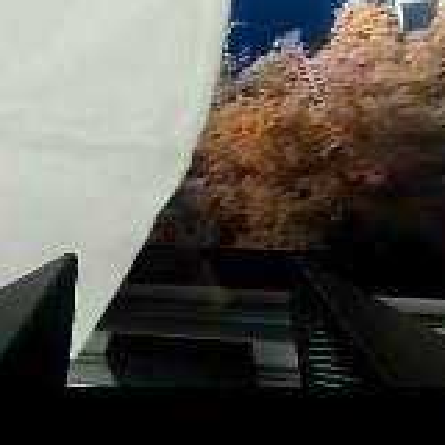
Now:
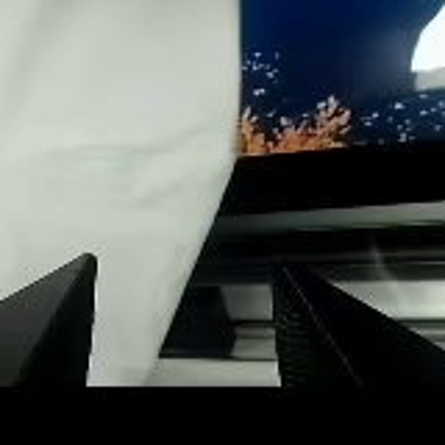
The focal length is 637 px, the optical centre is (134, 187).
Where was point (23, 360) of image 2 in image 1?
on the gripper
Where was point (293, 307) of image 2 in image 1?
on the gripper
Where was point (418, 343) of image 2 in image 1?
on the gripper
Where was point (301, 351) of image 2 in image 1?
on the gripper
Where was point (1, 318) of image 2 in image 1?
on the gripper
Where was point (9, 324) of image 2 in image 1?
on the gripper
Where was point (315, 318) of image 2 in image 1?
on the gripper
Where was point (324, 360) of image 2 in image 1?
on the gripper
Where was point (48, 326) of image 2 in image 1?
on the gripper
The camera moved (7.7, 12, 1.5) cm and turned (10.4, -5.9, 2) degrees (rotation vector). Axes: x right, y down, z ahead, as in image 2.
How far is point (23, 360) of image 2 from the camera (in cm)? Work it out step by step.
Match in image 1: it moves with the camera, so can't triangulate
Depth: about 11.9 cm
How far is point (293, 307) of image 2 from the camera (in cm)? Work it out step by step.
Match in image 1: it moves with the camera, so can't triangulate
Depth: about 15.6 cm
